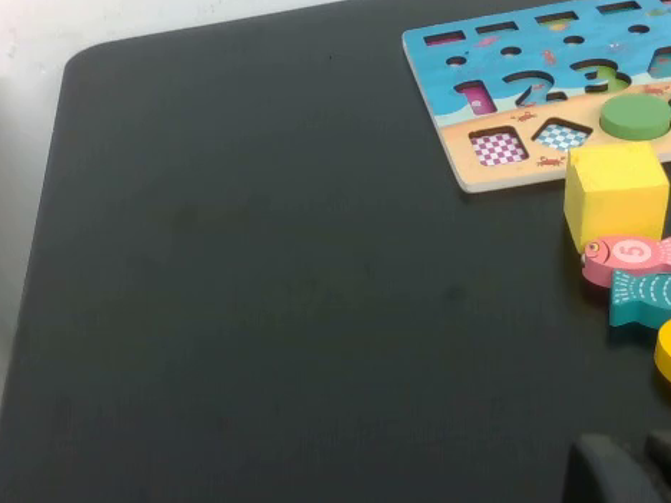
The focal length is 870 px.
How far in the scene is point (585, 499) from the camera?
105 millimetres

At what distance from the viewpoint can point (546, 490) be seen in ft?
1.027

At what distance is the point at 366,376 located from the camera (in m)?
0.366

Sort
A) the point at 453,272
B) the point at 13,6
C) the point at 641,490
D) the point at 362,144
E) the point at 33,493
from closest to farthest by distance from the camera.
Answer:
the point at 641,490
the point at 33,493
the point at 453,272
the point at 362,144
the point at 13,6

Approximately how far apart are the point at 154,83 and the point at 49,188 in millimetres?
131

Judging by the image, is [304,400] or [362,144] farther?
[362,144]

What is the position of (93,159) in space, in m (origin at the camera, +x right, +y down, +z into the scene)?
(-0.149, -0.057, 0.534)

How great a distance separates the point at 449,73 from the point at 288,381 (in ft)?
0.899

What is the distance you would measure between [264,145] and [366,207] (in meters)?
0.095

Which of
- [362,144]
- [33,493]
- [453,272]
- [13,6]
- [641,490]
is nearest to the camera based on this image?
[641,490]

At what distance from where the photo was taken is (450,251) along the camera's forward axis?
42.6 cm

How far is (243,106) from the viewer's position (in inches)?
22.39

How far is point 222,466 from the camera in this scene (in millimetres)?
335

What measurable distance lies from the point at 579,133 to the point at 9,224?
49.2 cm

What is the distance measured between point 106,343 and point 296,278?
9.4cm

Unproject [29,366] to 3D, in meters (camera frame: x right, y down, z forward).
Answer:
(-0.139, 0.052, 0.392)

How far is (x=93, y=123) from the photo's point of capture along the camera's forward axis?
0.572 meters

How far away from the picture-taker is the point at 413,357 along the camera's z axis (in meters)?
0.372

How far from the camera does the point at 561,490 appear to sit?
1.026 ft

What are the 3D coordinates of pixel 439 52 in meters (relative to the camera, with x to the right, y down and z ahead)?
(0.069, -0.133, 0.591)

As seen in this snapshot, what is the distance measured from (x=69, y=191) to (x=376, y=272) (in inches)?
7.96

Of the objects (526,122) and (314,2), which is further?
(314,2)
